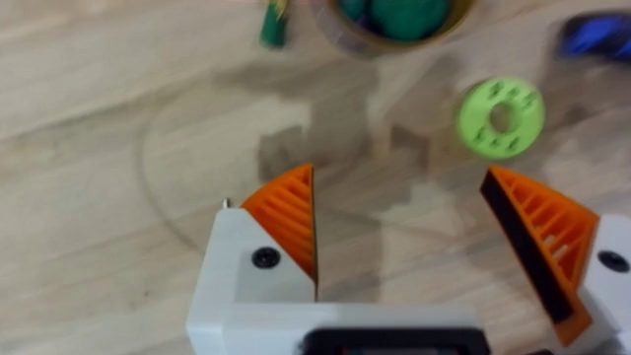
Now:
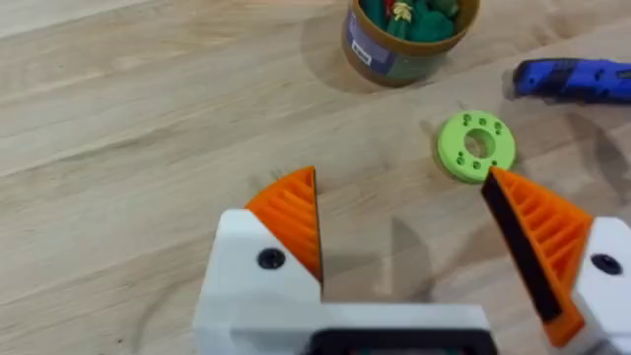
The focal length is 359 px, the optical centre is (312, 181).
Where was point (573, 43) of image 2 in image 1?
out of view
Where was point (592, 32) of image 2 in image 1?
out of view
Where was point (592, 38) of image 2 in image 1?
out of view
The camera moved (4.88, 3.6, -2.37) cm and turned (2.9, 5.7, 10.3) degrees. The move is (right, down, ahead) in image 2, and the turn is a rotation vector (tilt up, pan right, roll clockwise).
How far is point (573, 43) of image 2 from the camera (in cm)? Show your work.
In image 1: out of view, so can't triangulate
Depth: about 38.4 cm
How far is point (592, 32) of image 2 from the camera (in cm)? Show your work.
In image 1: out of view, so can't triangulate
Depth: about 39.1 cm
